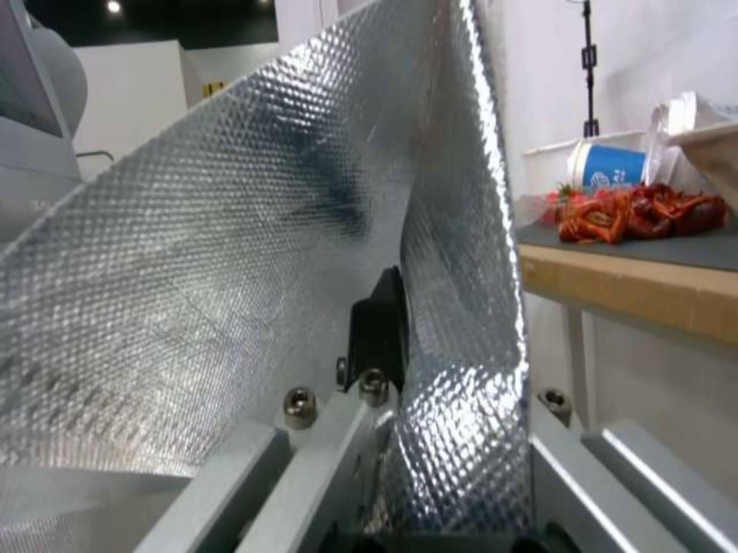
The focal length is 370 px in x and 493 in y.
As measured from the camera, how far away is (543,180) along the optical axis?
728 millimetres

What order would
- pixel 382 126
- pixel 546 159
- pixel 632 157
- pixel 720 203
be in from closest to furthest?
pixel 382 126 < pixel 720 203 < pixel 632 157 < pixel 546 159

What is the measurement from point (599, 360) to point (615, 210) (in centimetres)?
95.0

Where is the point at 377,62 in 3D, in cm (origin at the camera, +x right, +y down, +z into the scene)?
(0.1, -5.4, 12.3)

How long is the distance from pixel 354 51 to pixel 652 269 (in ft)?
0.751

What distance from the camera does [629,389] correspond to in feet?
3.450

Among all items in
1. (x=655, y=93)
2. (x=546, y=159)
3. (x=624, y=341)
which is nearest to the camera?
(x=546, y=159)

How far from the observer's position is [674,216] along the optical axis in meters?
0.318

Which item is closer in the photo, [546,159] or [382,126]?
[382,126]

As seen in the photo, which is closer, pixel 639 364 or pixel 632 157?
pixel 632 157

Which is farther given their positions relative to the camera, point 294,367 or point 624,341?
point 624,341

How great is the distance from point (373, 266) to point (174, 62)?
3.692m

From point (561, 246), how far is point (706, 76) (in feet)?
2.144

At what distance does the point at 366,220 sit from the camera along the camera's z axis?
0.481 ft

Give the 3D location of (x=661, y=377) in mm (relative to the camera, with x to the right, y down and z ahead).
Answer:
(735, 188, 954)

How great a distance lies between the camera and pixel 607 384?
1123 mm

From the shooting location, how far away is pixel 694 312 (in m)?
0.202

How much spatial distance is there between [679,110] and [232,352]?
0.472 metres

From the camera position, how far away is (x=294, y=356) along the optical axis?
150 millimetres

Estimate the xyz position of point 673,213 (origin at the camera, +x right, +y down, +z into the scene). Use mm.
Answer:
(256, -42, 319)

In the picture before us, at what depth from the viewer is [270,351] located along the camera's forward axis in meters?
0.148

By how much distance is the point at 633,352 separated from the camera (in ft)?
3.362
